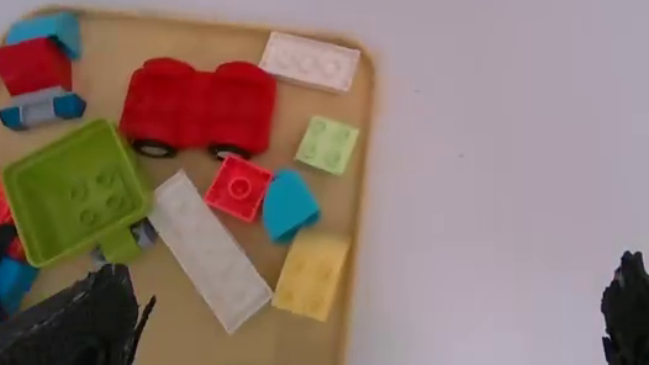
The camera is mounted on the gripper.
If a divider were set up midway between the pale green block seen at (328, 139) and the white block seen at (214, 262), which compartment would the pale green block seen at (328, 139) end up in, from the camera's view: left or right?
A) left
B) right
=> B
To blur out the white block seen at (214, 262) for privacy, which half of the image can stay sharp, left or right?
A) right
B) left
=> A
